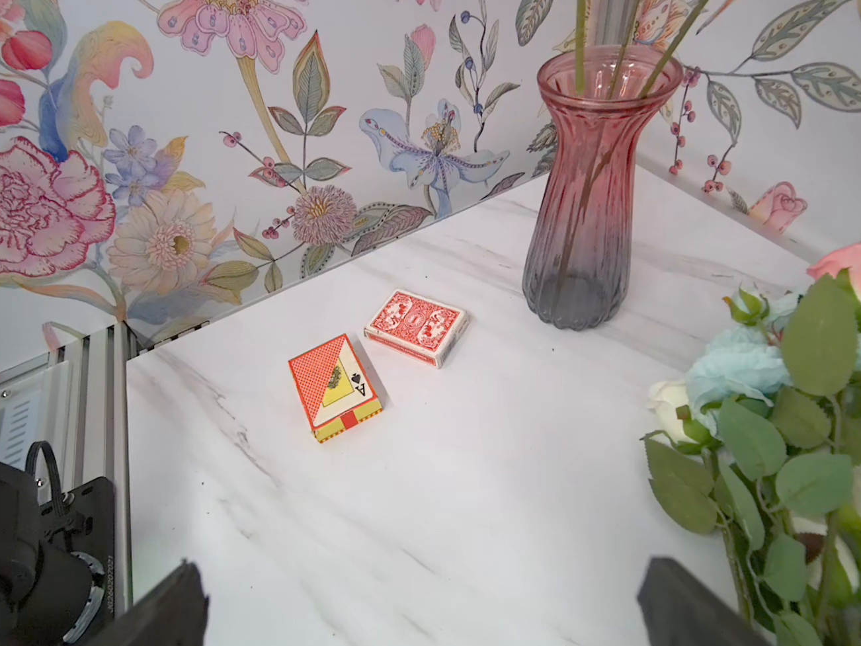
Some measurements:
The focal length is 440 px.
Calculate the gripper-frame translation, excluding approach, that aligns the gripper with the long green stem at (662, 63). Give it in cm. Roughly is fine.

right by 17 / up by 11

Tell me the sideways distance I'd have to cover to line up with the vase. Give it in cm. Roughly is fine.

right by 14

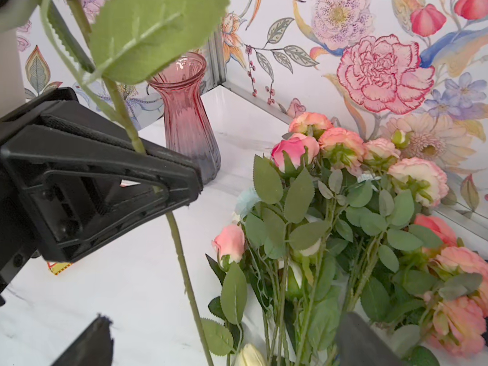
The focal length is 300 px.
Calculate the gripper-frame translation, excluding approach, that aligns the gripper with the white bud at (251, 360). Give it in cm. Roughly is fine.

right by 3 / down by 26

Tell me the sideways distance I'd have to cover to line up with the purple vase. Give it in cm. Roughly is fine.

left by 6

